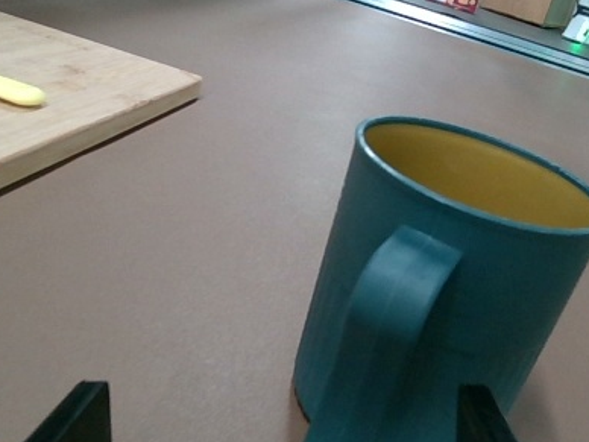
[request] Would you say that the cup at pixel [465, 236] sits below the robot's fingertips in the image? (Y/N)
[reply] N.
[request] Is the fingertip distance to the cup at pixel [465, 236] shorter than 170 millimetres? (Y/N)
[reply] Y.
